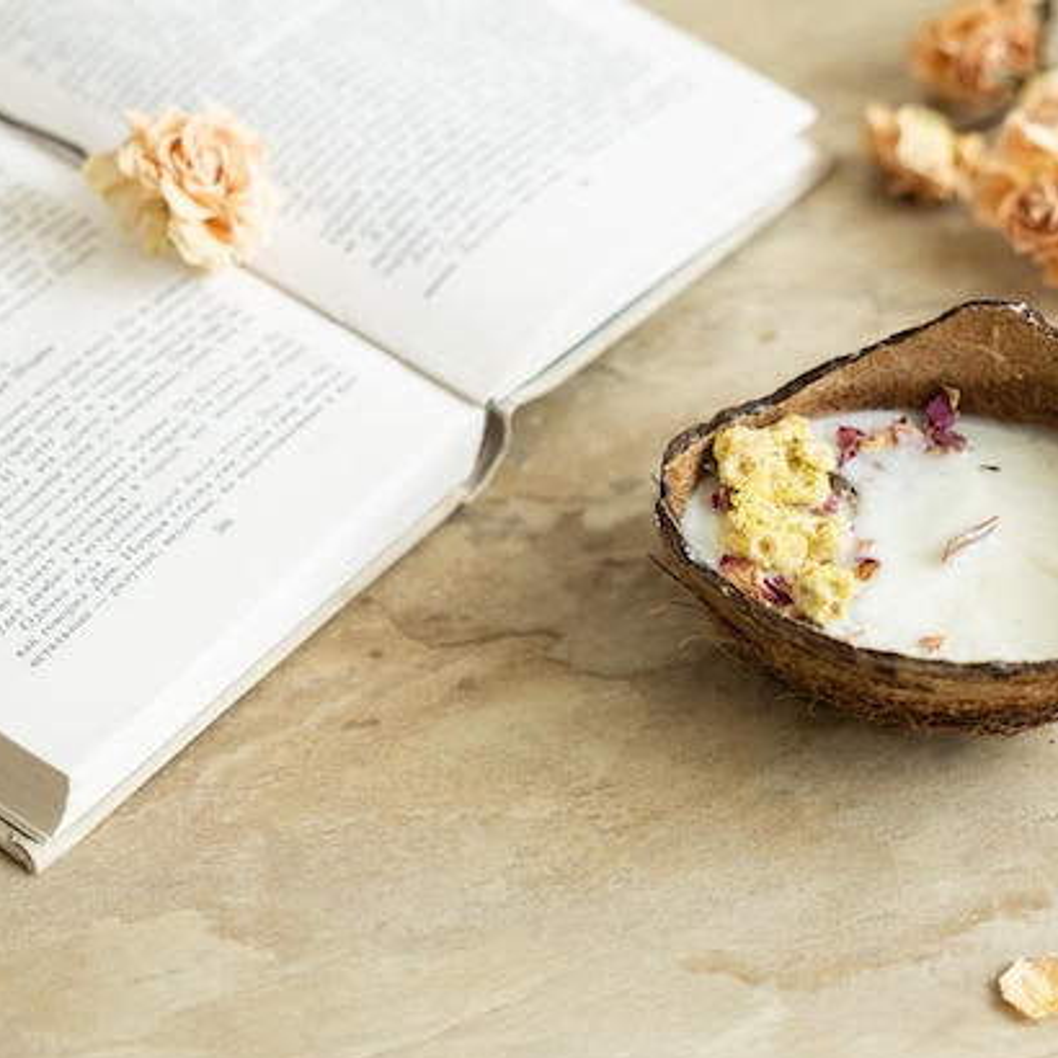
Query: Range to the white wax candle at pixel [989, 545]?
Result: About 64.5 cm.
Query: Less than 50 cm between the lens and the brown coconut husk at pixel [997, 390]?
Result: No.
Query: Please compute the straight-line distance between the brown coconut husk at pixel [997, 390] and the dried peach rose at pixel [189, 184].
Result: About 18.6 cm.
Query: Which one is less deep in the scene, the point at [127, 605] or the point at [246, 21]?
Result: The point at [127, 605].
Query: How far away does the dried peach rose at pixel [189, 184] sit from the point where this was shot?
Result: About 70.5 cm.
